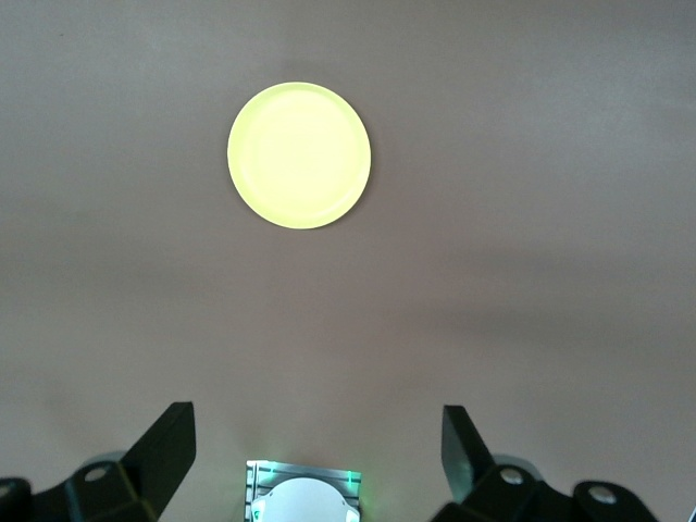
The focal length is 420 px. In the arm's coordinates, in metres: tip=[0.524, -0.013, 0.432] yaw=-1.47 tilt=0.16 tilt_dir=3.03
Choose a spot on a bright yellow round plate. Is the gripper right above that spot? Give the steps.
Bright yellow round plate: pixel (298, 147)
Going straight down, the gripper lands at: (350, 221)
Error right in the image: about -0.066 m
Error up in the image: about 0.099 m
Image right, in the arm's axes = (cos(yaw), sin(yaw)) = (cos(-1.47), sin(-1.47)) = (0.101, -0.995)
Image up, in the arm's axes = (-sin(yaw), cos(yaw)) = (0.995, 0.101)
Move = error right * image right + error up * image up = -0.066 * (0.101, -0.995) + 0.099 * (0.995, 0.101) = (0.092, 0.076) m
New position = tip + move = (0.524, -0.013) + (0.092, 0.076) = (0.616, 0.063) m
Length of the move = sqrt(0.092^2 + 0.076^2) = 0.119 m
Lined up (within 0.02 m)? 0.119 >= 0.02, so no
